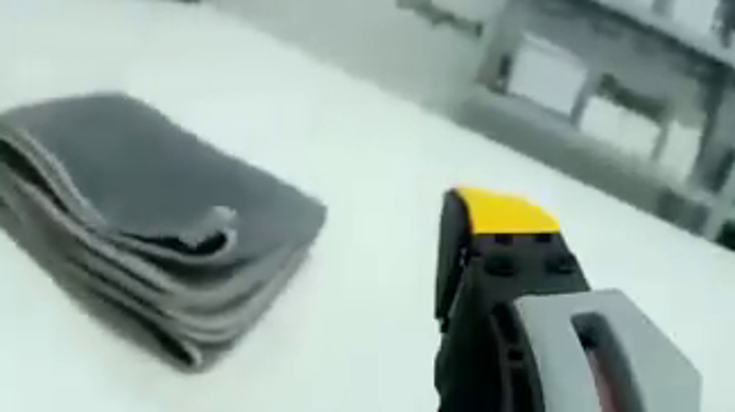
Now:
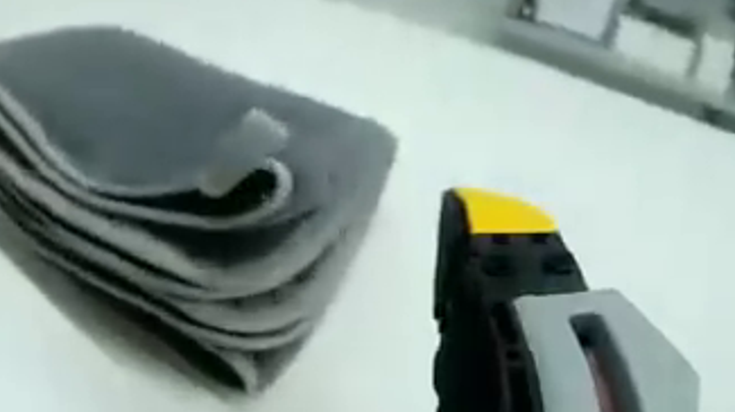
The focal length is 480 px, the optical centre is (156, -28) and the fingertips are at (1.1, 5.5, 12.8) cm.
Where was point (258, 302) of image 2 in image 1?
[206, 311]
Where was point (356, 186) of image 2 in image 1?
[287, 242]
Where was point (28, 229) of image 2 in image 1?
[55, 249]
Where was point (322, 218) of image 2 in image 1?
[256, 264]
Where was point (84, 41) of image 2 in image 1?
[109, 110]
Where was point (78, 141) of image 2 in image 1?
[99, 191]
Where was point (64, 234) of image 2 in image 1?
[84, 253]
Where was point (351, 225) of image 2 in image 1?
[278, 269]
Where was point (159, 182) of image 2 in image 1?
[153, 229]
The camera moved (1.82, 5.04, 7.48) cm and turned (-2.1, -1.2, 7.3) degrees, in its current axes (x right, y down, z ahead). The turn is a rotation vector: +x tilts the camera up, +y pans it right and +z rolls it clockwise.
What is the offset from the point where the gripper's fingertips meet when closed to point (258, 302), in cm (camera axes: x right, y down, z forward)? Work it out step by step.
In image 1: (206, 311)
Lens distortion: too large to triangulate
Depth ≈ 12.3 cm
Right of the camera ≈ 3.2 cm
Down from the camera ≈ 10.4 cm
From the fingertips = (right, down, depth) - fingertips = (3.2, 10.4, 12.3) - (1.1, 5.5, 12.8) = (2.1, 4.9, -0.5) cm
Between the fingers? no
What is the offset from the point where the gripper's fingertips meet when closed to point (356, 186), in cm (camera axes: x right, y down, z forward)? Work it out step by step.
In image 1: (287, 242)
Lens distortion: too large to triangulate
Depth ≈ 16.8 cm
Right of the camera ≈ 8.1 cm
Down from the camera ≈ 8.6 cm
From the fingertips = (right, down, depth) - fingertips = (8.1, 8.6, 16.8) - (1.1, 5.5, 12.8) = (7.0, 3.1, 4.0) cm
Between the fingers? no
